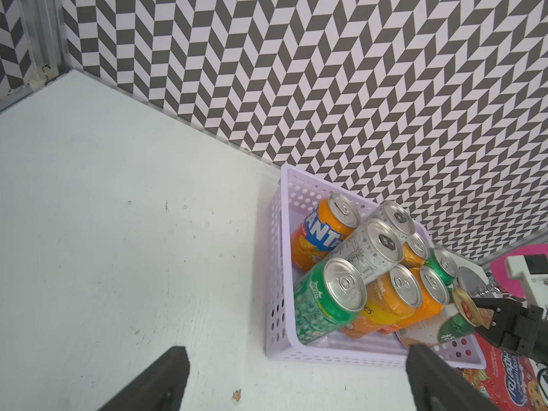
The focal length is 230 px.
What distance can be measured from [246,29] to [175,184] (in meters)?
0.240

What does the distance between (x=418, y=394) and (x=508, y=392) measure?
537 mm

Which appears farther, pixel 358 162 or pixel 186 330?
pixel 358 162

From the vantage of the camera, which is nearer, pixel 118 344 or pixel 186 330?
pixel 118 344

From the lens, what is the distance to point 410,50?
14.38 inches

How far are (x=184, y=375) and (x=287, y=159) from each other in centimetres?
44.9

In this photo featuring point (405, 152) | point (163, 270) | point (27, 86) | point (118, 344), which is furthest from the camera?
point (405, 152)

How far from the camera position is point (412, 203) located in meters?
0.570

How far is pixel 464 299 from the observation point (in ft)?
1.040

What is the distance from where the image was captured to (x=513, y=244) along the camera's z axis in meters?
0.670

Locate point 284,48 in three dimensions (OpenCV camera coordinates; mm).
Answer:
(19, -228, 373)

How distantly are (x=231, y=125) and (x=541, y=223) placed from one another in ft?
2.841

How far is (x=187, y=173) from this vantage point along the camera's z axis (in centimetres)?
37.0

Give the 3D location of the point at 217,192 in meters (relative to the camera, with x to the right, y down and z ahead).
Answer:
(-0.088, -0.017, 0.378)

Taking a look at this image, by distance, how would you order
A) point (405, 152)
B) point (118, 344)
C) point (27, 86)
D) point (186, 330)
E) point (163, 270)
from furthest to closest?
point (405, 152), point (27, 86), point (163, 270), point (186, 330), point (118, 344)

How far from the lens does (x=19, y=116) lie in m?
0.317

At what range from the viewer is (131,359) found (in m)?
0.215

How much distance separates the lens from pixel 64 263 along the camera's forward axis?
0.238 metres

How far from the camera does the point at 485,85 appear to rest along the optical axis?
0.391 meters

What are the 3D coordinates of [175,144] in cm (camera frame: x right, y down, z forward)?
(-15.8, -9.2, 39.4)

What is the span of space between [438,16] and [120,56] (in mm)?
485

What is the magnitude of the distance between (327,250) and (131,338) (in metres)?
0.244
